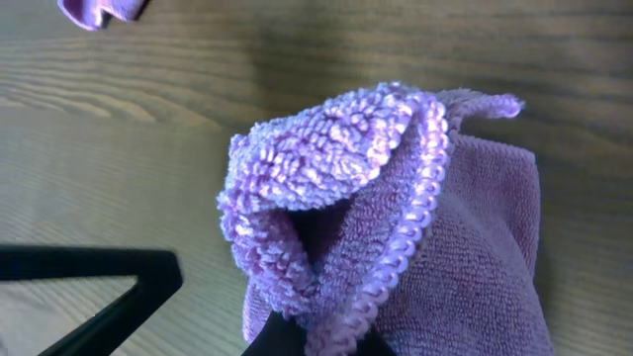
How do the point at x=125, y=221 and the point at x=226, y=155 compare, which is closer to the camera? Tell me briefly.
The point at x=226, y=155 is nearer the lens.
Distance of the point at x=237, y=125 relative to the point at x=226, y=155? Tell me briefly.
Looks like 1 inch.
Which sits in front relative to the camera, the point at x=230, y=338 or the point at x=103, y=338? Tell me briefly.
That's the point at x=103, y=338.
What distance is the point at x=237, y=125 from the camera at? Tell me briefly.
It's 9 inches away.
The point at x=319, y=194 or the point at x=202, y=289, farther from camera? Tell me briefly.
The point at x=202, y=289 is the farther one.
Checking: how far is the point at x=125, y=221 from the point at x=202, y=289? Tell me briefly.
Approximately 4 inches.
